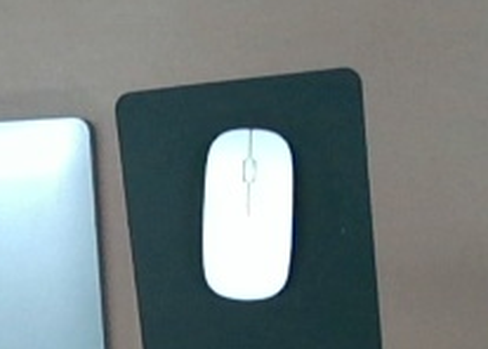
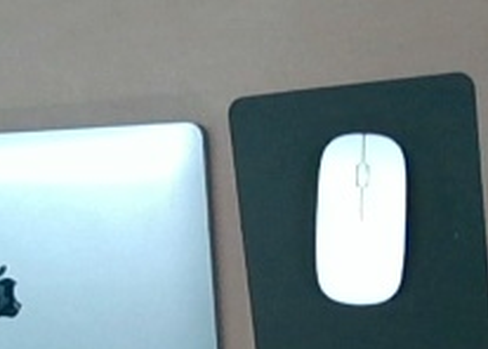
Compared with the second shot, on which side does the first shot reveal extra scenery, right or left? right
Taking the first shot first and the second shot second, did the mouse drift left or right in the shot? right
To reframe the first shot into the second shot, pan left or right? left
